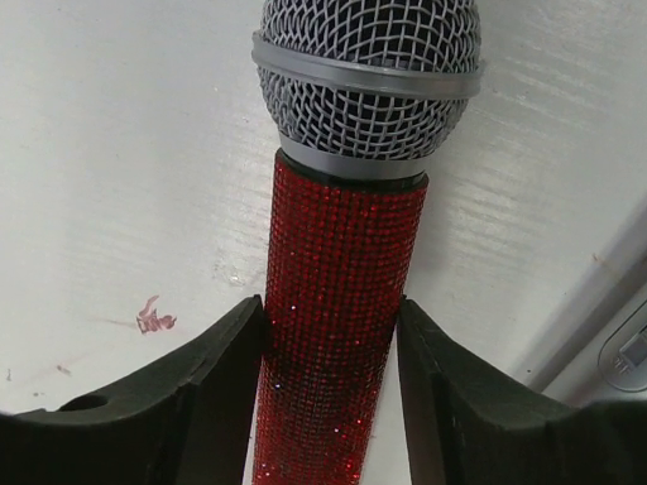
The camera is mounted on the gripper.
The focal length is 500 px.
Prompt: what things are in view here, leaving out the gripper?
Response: a microphone, a white surface with reddish marks, part of a greyish object

Prompt: Would the spot at pixel [327, 63] be farther from the viewpoint than the spot at pixel [589, 86]?
Response: no

Prompt: depth from camera for the spot at pixel [147, 176]
Response: 16.0 cm

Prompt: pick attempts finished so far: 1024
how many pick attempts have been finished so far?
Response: 1024 pick attempts

Prompt: How far from the camera would you say the glittery red microphone at [338, 265] is?
Response: 11.8 cm

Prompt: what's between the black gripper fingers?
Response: the sparkly red handle of a microphone is between them.

Prompt: What is the direct line distance between the spot at pixel [353, 231] and the glittery red microphone at [338, 265]?
Response: 1.0 cm

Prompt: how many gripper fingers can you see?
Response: there are two gripper fingers in view.

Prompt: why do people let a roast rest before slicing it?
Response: resting helps the meat hold on to its juices when it's cut.

